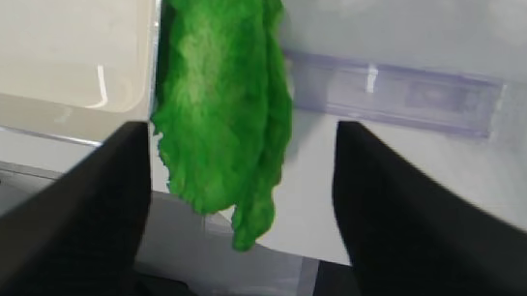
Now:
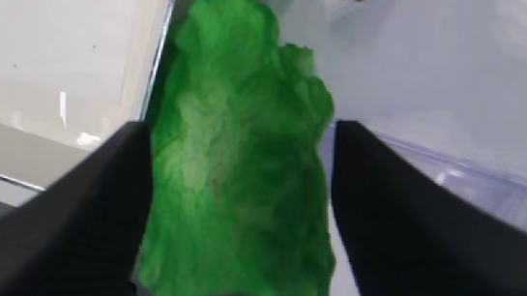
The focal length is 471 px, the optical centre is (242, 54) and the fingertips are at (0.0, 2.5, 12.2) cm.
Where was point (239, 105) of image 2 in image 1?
[217, 23]
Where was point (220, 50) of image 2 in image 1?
out of view
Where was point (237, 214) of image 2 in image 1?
[227, 101]
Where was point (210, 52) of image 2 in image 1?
out of view
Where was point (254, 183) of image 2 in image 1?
[235, 73]
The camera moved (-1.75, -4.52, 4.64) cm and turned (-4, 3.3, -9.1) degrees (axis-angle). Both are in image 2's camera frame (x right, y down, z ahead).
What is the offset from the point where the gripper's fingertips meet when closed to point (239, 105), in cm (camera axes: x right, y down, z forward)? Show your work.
In image 1: (217, 23)
Lens distortion: small
Corrected for the turn = (217, 23) rotated by (4, -3.3, 9.1) degrees = (197, -16)
Disparity in y = -16 - 105 = -121 px
Pixels from centre = -16 - 54 = -70 px
Depth = (focal length · move down - pixels from centre · move ahead) / disparity = (471 · (-4.52) - (-70) · 4.64) / (-121) = (-2128.92 - (-324.8)) / (-121) = -1804.12 / (-121) = 14.9 cm
Right of the camera = (x - centre x) · depth / focal length = (239 - 242) · 14.9 / 471 = -0.1 cm
Down from the camera = (y - centre y) · depth / focal length = (105 - 54) · 14.9 / 471 = 1.6 cm
Offset = (right, down, depth) - fingertips = (-0.1, 1.6, 14.9) - (0.0, 2.5, 12.2) = (-0.1, -0.9, 2.7) cm
Would the fingertips close on that exact spot? no
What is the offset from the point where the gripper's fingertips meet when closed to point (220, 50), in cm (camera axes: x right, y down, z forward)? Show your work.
In image 1: out of view, so can't triangulate
Depth by eye ≈ 16.1 cm
Right of the camera = (x - centre x) · depth / focal length = (220 - 242) · 16.1 / 471 = -0.8 cm
Down from the camera = (y - centre y) · depth / focal length = (50 - 54) · 16.1 / 471 = -0.1 cm
Offset = (right, down, depth) - fingertips = (-0.8, -0.1, 16.1) - (0.0, 2.5, 12.2) = (-0.8, -2.6, 3.9) cm
Would the fingertips close on that exact spot? no
